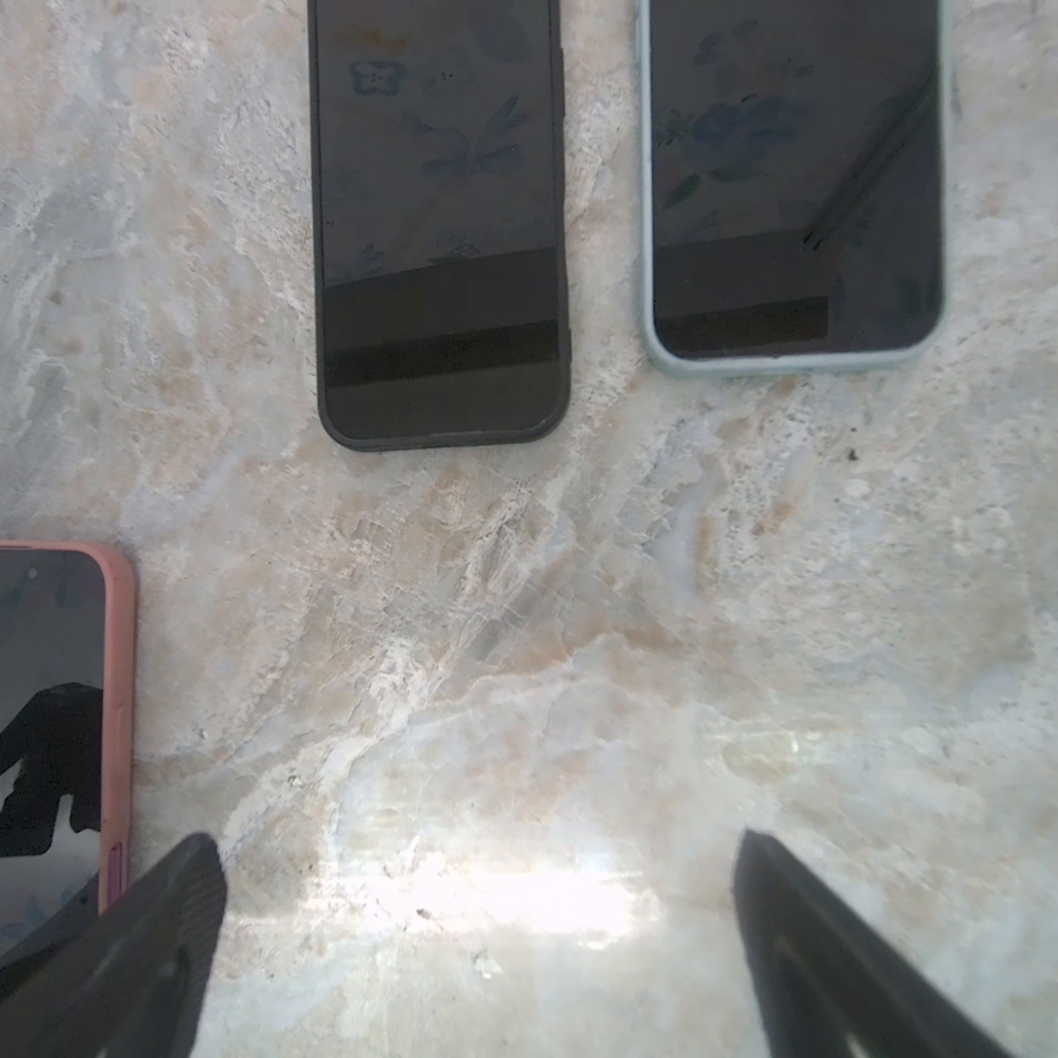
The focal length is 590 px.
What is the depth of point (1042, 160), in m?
0.151
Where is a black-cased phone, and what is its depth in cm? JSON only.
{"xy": [438, 78], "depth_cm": 16.9}
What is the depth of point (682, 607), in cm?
16.4
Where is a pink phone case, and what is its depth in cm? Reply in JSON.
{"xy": [115, 567], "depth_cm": 18.8}
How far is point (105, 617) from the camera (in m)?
0.185
